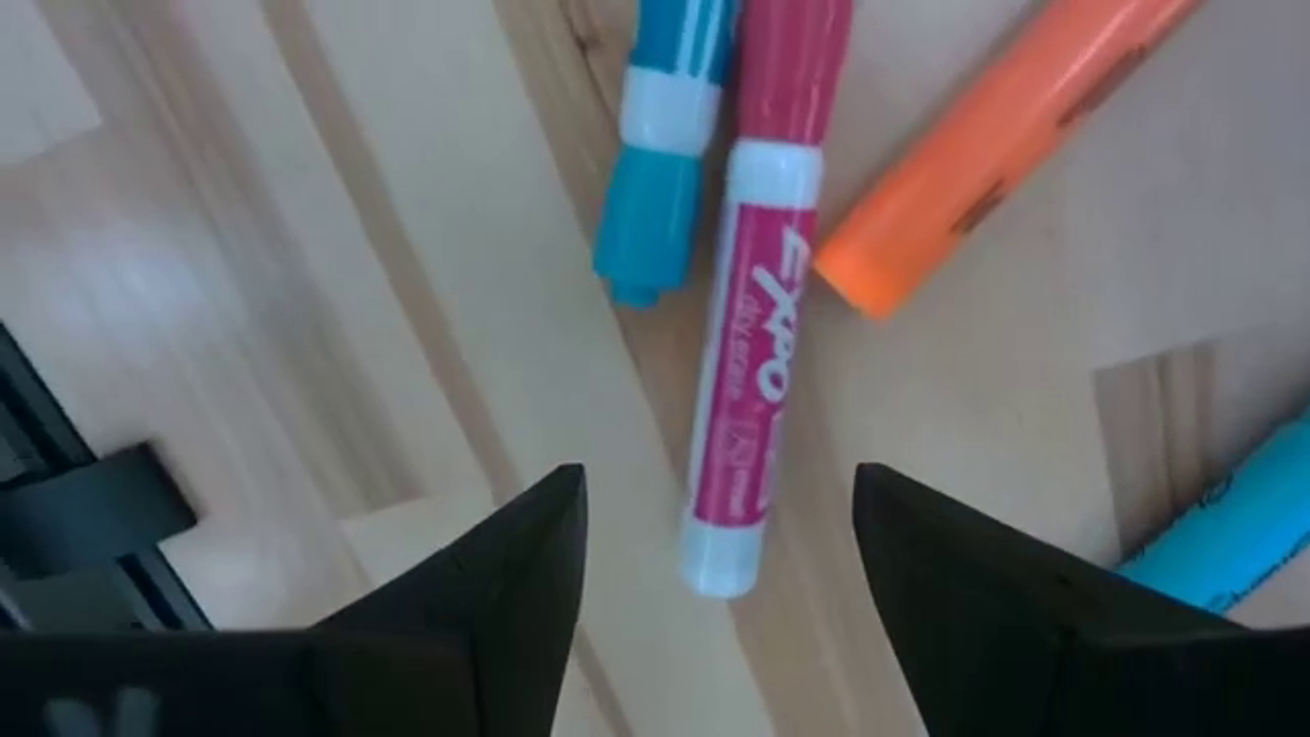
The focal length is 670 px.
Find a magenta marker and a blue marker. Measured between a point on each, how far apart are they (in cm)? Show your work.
Magenta marker: pixel (758, 351), depth ~ 12.0 cm
Blue marker: pixel (666, 123), depth ~ 11.0 cm
Difference across the image ~ 4.1 cm
Depth difference = 12.0 - 11.0 = 1.0 cm
Total distance = sqrt(difference across the image**2 + depth difference**2) = sqrt(4.1**2 + 1.0**2) = 4.2 cm
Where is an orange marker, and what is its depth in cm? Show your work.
Pixel: (983, 152)
Opposite edges: (962, 91), (1036, 164)
Size in pixels = sqrt((1036 - 962)**2 + (164 - 91)**2) = 104 px
Real size ~ 1.7 cm
Depth = focal length * real size / size in pixels = 670 * 1.7 / 104 = 11.0 cm
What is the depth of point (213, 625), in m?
0.183
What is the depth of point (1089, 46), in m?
0.100
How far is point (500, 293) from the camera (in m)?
0.140
